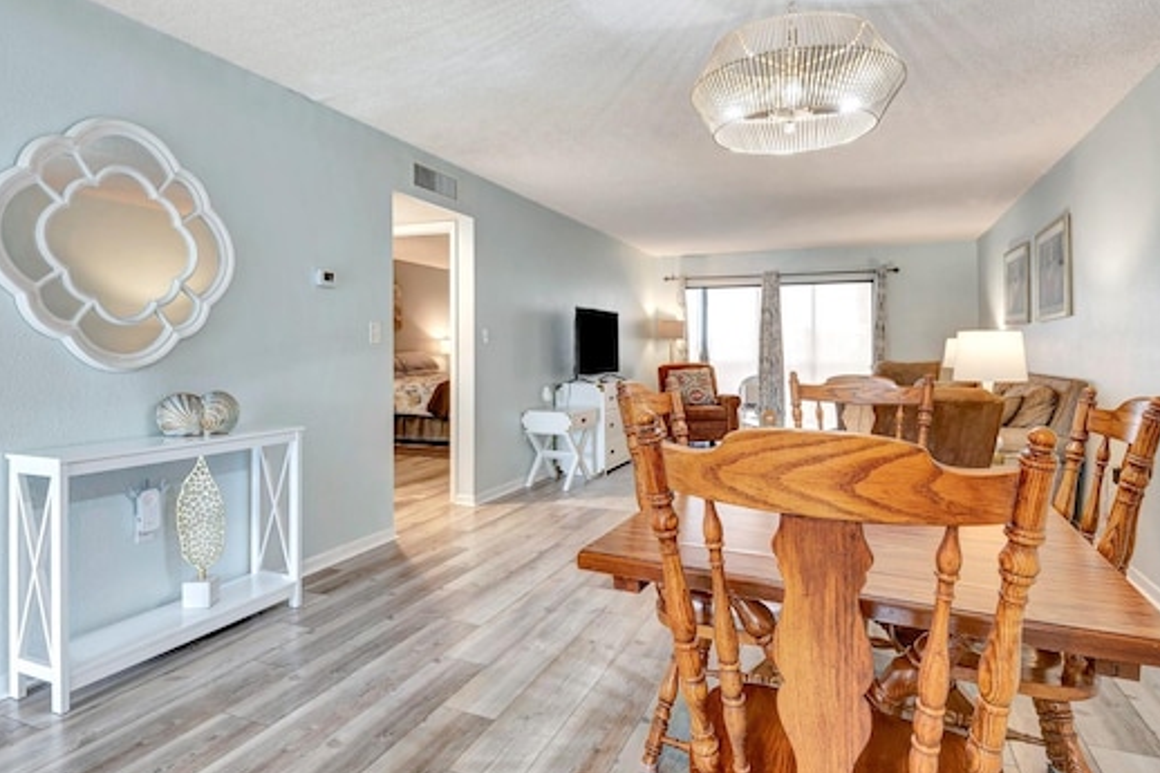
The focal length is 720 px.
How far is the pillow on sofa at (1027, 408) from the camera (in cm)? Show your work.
Edges: (1003, 397), (1058, 397)
True size ≈ 33.8 cm
Size in pixels = 1058 − 1003 = 55 px
Depth = focal length × true size / size in pixels = 720 × 33.8 / 55 = 442.5 cm
